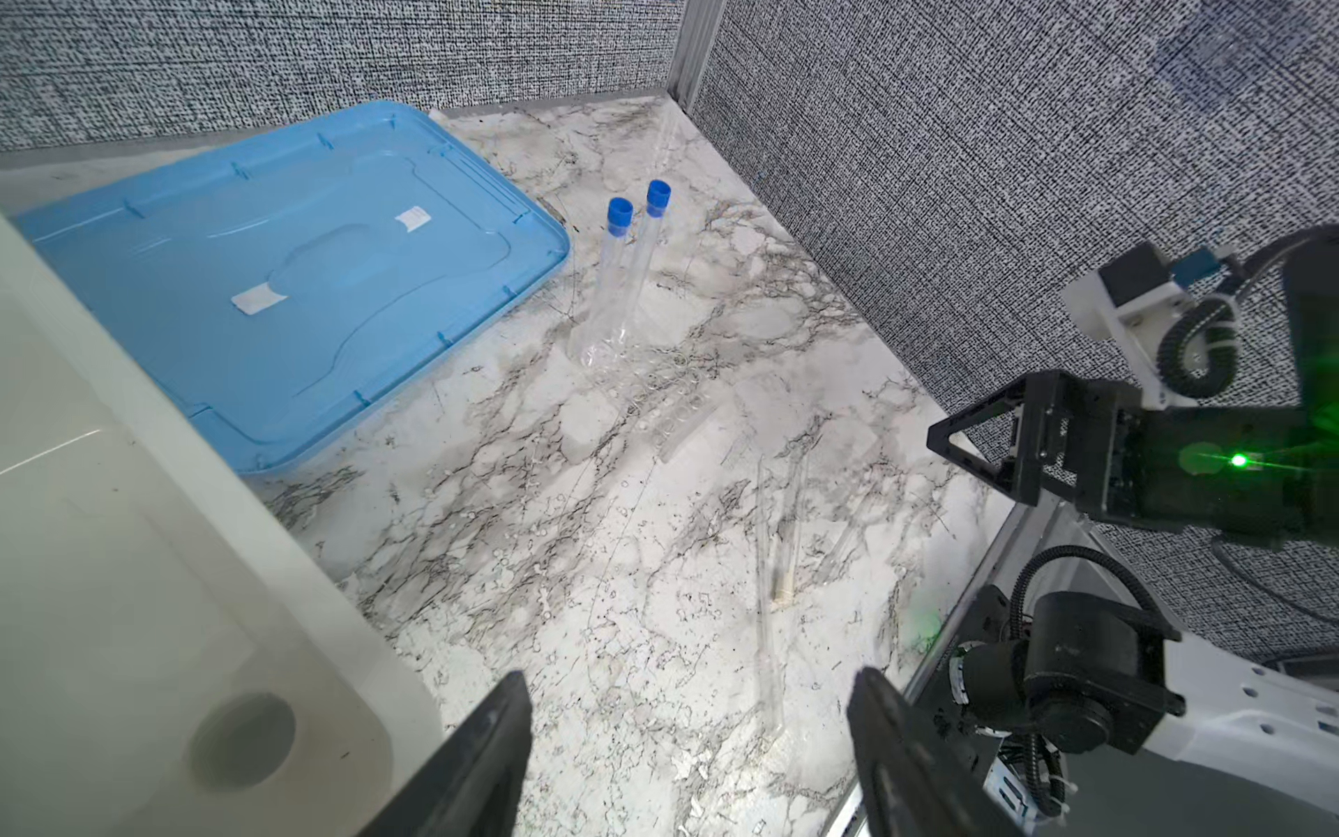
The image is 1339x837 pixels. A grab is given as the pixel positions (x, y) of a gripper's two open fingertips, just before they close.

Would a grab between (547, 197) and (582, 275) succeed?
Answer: No

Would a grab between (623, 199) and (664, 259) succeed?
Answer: Yes

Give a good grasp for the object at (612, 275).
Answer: [[577, 242], [677, 227]]

